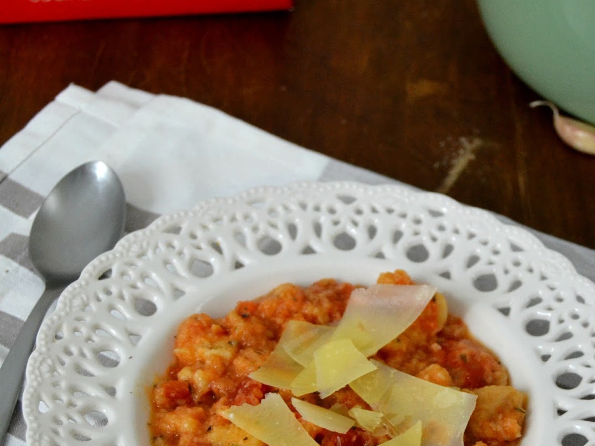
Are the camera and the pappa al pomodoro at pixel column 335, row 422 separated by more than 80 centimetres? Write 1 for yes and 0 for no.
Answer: 0
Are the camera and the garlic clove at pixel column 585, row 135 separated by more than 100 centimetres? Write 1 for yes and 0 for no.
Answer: 0
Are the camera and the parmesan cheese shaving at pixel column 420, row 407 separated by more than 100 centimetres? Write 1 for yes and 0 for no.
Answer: 0
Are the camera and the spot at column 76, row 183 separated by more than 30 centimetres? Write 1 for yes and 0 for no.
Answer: 1
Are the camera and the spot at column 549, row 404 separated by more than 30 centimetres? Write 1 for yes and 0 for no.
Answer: 1
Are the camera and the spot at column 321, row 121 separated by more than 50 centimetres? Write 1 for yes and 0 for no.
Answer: 1
